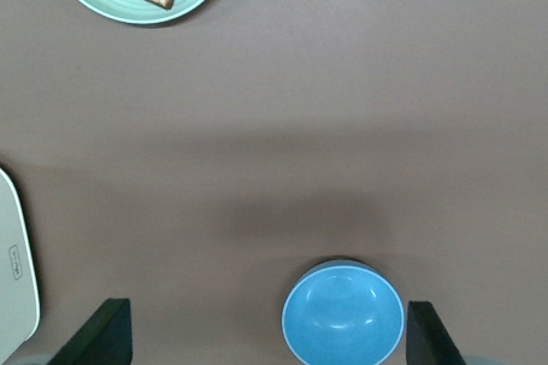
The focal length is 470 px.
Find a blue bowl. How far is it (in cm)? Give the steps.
Position in the image: (343, 315)
Opposite edges: (294, 287), (391, 352)
Apparent span = sqrt((391 - 294)**2 + (352 - 287)**2) = 117 px
True span ~ 12.9 cm
Distance from the camera = focal length * true span / apparent span = 470 * 12.9 / 117 = 51.8 cm
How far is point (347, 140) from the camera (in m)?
0.527
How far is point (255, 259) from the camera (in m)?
0.556
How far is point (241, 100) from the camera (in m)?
0.517
